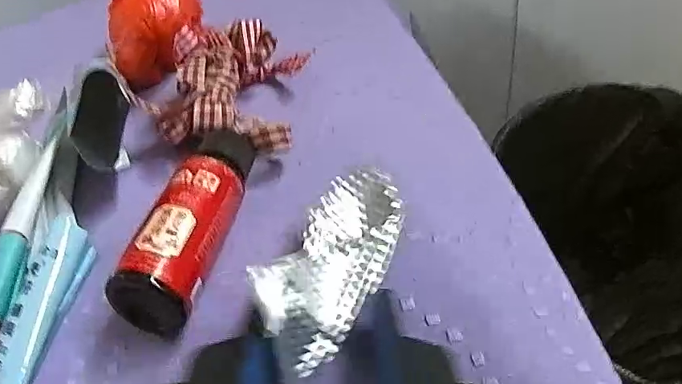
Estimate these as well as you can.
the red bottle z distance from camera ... 11.3 centimetres.
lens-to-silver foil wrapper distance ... 11.5 centimetres.
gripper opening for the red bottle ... 2.1 centimetres.
